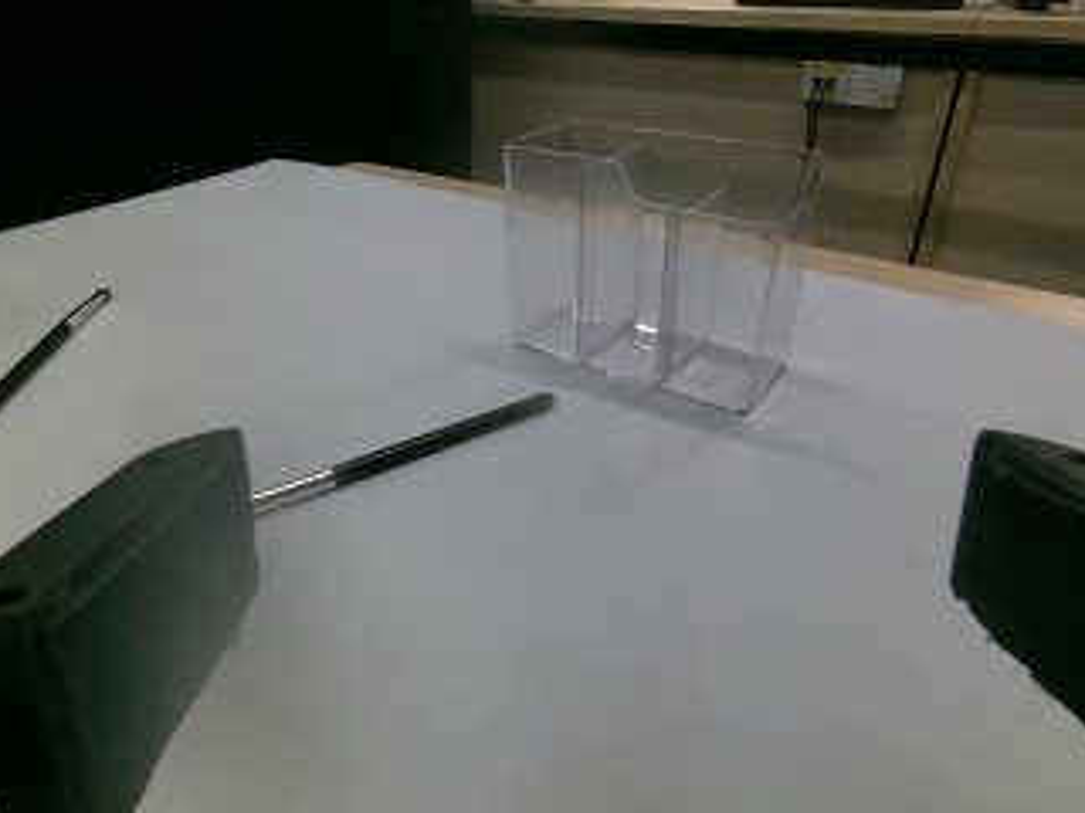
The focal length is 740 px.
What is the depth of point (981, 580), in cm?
8.3
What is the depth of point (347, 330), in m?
0.396
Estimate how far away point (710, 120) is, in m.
1.518
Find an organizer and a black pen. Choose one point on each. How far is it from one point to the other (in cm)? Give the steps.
Organizer: at (656, 215), depth ≈ 29.7 cm
Black pen: at (45, 347), depth ≈ 37.1 cm
Gap in the image plane ≈ 30.1 cm
Depth gap = 37.1 - 29.7 = 7.4 cm
Straight-line distance = √(gap in the image plane² + depth gap²) = √(30.1² + 7.4²) = 31.0 cm
